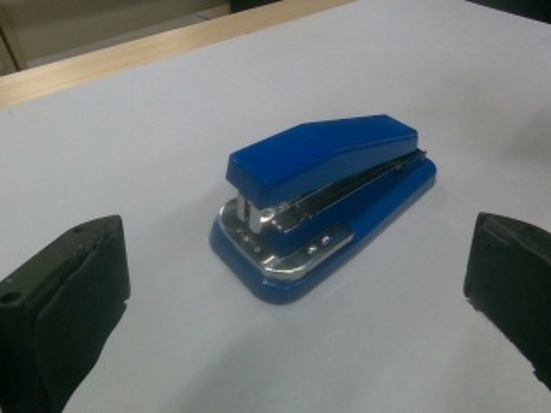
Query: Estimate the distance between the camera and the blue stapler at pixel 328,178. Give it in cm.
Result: 15.7 cm.
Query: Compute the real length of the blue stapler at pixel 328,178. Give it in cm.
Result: 11.3 cm.
